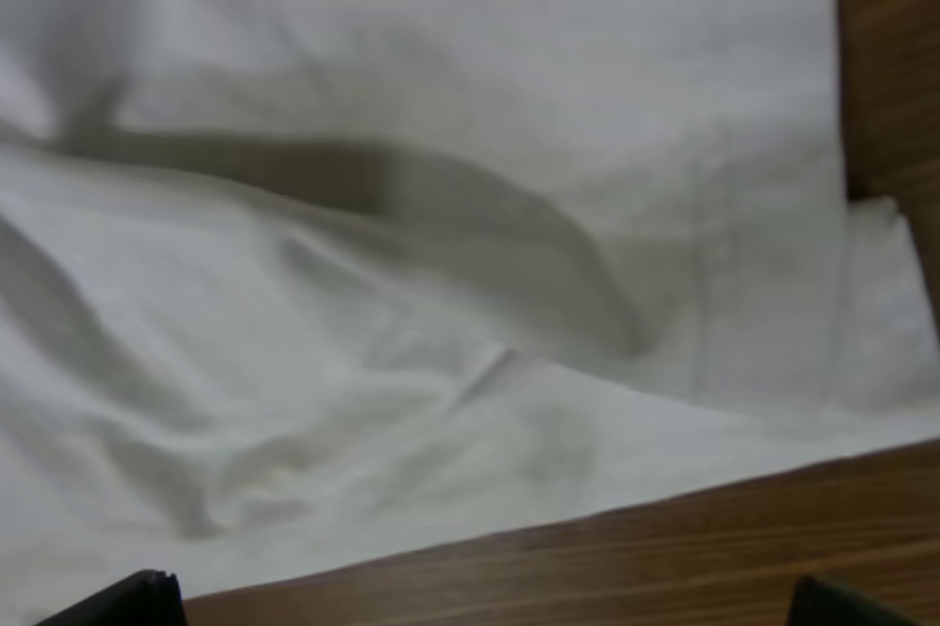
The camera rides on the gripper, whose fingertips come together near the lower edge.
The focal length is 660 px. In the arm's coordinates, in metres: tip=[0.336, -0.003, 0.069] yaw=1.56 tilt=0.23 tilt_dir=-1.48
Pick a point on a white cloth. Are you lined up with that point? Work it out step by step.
White cloth: at (480, 291)
Going straight down, the gripper lands at: (559, 369)
Gap right in the image ≈ -0.021 m
Gap up in the image ≈ 0.019 m
Image right, in the arm's axes = (cos(yaw), sin(yaw)) = (cos(1.56), sin(1.56)) = (0.011, 1.000)
Image up, in the arm's axes = (-sin(yaw), cos(yaw)) = (-1.000, 0.011)
Move = gap right × image right + gap up × image up = -0.021 × (0.011, 1.000) + 0.019 × (-1.000, 0.011) = (-0.019, -0.021) m
Goal = tip + move = (0.336, -0.003) + (-0.019, -0.021) = (0.317, -0.024) m
Length of the move = √((-0.019)² + (-0.021)²) = 0.028 m
Lined up (within 0.02 m)? 0.028 ≥ 0.02, so no
